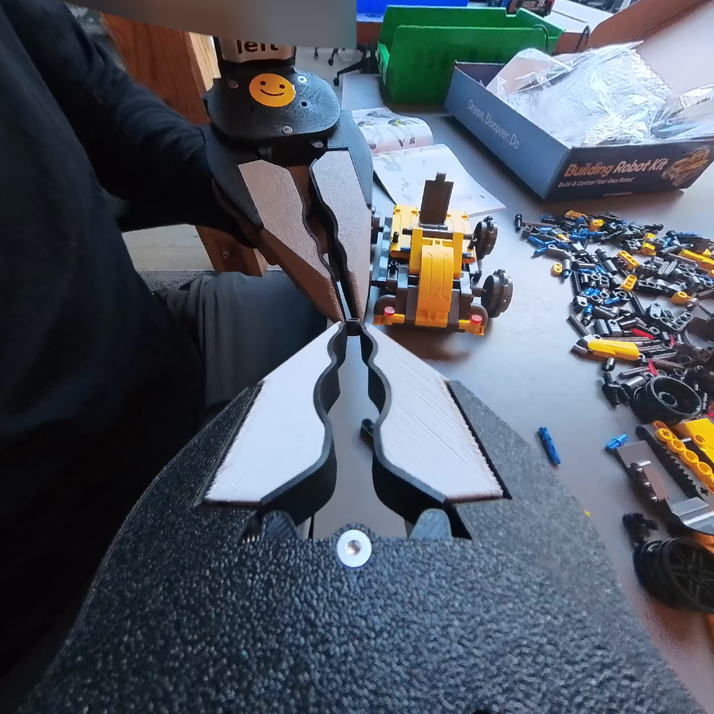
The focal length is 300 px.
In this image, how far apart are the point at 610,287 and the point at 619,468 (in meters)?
0.18

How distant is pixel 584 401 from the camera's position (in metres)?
0.22

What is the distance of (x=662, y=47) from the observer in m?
0.48

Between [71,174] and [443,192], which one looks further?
[443,192]

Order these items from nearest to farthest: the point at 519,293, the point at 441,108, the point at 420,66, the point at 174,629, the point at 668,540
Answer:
the point at 174,629
the point at 668,540
the point at 519,293
the point at 420,66
the point at 441,108

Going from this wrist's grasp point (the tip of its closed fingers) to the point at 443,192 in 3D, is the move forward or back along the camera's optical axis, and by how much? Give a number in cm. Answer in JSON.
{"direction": "forward", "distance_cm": 10.5}

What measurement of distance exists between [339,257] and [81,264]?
173 mm

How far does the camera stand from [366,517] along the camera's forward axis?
173mm

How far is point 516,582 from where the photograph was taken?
0.156 ft

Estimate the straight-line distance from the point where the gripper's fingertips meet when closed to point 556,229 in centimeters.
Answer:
31.3

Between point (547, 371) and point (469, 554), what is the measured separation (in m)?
0.23

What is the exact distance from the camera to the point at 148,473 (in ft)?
0.76

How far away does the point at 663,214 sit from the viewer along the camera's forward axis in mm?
370

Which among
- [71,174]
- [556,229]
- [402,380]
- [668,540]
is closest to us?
[402,380]

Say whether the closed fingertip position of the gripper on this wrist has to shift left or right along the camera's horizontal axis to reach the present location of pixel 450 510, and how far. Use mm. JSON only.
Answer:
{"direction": "right", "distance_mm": 20}

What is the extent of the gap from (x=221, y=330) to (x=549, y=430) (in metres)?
0.33

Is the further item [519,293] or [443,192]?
[519,293]

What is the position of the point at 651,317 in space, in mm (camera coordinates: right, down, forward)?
(254, -34, 259)

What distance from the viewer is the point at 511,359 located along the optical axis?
239mm

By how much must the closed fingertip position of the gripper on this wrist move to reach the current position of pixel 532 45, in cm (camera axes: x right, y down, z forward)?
(29.9, -51.6, 35.7)

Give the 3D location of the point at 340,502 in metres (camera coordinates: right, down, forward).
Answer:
(-0.010, 0.086, 0.177)

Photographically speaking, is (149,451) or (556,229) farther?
(556,229)

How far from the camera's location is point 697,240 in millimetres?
313

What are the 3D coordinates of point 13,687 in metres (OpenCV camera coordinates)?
(-0.211, 0.203, 0.184)

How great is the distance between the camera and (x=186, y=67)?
0.73 meters

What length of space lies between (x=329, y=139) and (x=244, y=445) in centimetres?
17.9

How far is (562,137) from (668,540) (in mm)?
480
